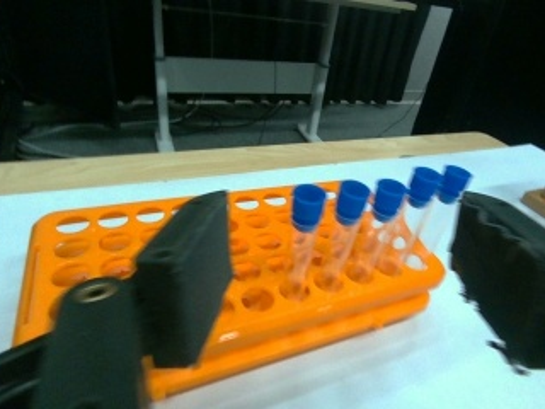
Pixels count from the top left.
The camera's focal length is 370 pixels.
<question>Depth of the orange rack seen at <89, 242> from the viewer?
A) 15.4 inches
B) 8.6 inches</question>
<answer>B</answer>
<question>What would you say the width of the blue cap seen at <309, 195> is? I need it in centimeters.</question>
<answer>1.4 centimeters.</answer>
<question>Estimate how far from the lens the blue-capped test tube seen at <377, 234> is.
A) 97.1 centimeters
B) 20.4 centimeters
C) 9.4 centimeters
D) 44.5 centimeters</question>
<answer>B</answer>
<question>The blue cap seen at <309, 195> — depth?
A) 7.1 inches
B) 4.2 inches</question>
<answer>A</answer>
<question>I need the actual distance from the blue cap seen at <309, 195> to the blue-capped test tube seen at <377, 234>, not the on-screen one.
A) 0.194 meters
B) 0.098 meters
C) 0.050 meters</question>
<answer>C</answer>
